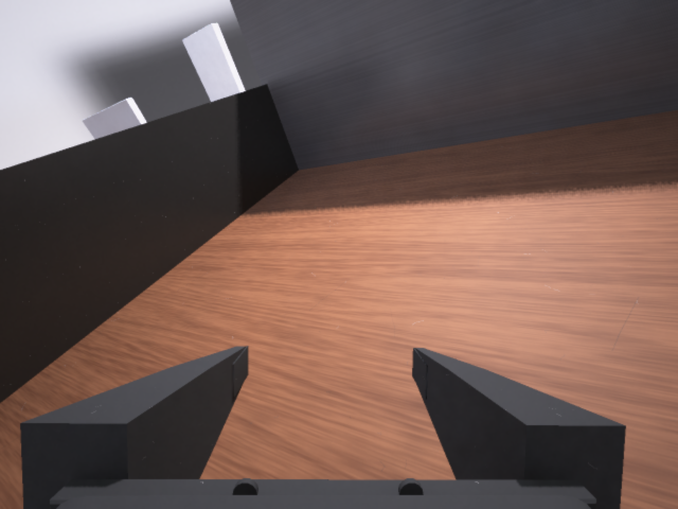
Between the surface at (217, 141) and the surface at (53, 155), the one that lies farther from the camera is the surface at (217, 141).
Comparing how far the surface at (301, 101) and the surface at (533, 222) are from the camera, the nearer is the surface at (533, 222).
The estimated depth of the surface at (500, 79) from the camera is 24.3 inches.
The surface at (0, 366) appears at a camera distance of 15.8 inches.
